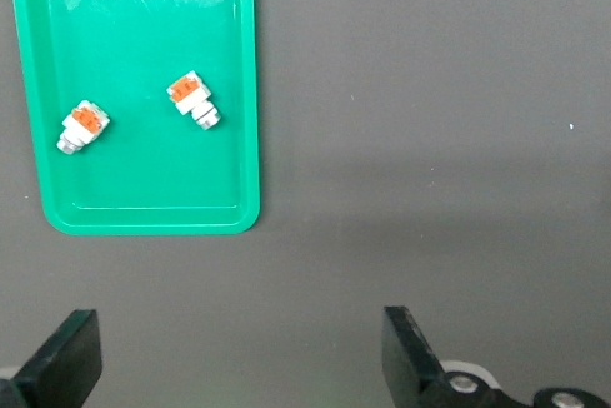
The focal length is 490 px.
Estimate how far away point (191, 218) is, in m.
0.597
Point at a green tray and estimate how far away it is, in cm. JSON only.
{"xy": [118, 19], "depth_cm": 55.6}
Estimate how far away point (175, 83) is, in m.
0.548
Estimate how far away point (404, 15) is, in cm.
54.7
